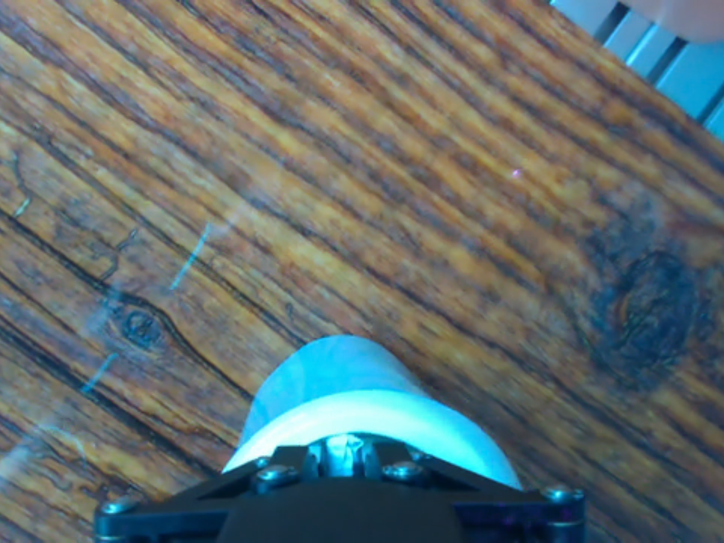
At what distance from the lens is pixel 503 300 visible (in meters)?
0.41

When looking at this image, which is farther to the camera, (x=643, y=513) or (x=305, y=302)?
(x=643, y=513)

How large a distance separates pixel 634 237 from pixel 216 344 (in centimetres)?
25.5

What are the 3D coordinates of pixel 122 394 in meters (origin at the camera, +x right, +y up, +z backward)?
(-0.138, -0.071, -0.393)

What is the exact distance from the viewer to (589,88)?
0.40 metres

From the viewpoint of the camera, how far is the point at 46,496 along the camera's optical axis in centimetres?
39.7

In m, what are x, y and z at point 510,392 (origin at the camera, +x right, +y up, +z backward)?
(0.090, -0.074, -0.417)

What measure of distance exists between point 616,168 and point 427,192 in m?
0.11

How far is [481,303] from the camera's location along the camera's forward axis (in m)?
0.41

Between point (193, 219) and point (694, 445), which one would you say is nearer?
point (193, 219)

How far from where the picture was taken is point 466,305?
1.333 ft

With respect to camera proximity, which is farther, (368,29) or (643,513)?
(643,513)

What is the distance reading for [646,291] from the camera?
0.42 meters

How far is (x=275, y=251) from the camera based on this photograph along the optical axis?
38.9cm

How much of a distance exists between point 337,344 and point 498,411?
119 mm

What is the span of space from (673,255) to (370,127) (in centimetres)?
19.9

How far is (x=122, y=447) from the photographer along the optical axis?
39.7cm

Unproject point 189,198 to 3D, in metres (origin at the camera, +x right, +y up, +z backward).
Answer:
(-0.097, 0.041, -0.380)

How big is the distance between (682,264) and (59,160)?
1.200 feet

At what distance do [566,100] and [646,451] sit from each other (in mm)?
223

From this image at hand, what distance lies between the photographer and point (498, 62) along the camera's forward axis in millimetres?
387
